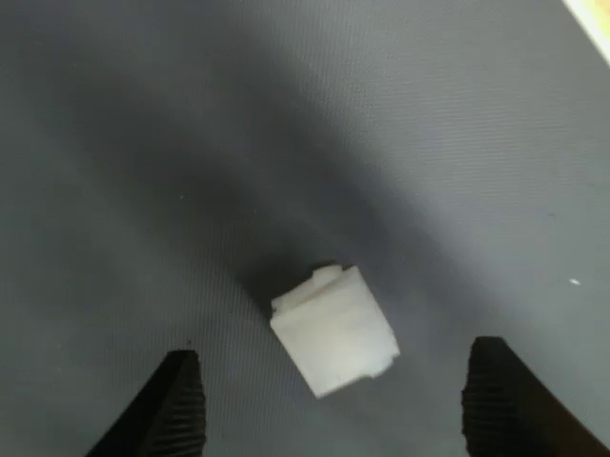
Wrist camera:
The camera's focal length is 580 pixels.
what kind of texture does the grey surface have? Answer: fine, faint ribbed lines with a few light specks
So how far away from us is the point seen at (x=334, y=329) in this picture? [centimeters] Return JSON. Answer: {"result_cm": 14.0}
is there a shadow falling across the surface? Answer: yes, a dark shadow runs diagonally across it.
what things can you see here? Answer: a small white blocky object, a grey surface, two black gripper tips, and a pale edge in the top right corner
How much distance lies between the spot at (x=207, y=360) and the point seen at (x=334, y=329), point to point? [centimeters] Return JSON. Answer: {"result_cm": 3.6}
